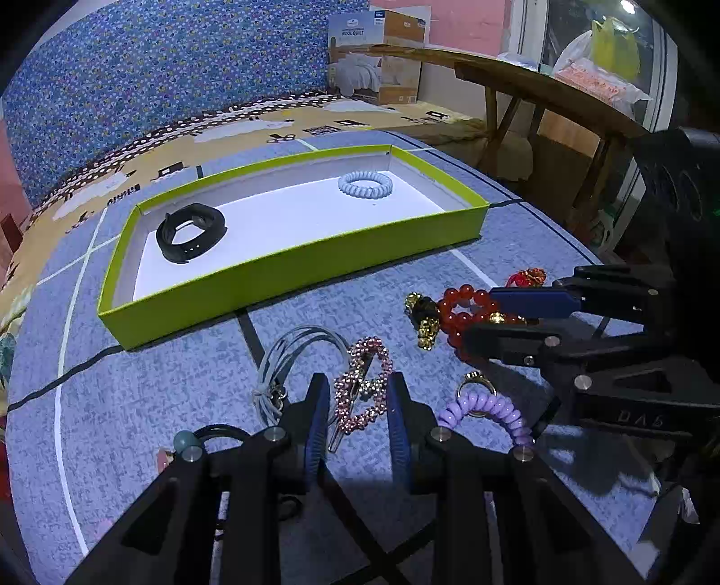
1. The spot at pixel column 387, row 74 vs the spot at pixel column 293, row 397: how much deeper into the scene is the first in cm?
79.0 centimeters
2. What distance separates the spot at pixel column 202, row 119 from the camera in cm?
87.7 centimeters
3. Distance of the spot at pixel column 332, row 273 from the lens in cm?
16.5 centimeters
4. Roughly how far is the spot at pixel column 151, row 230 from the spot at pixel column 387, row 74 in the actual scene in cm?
126.1 centimeters
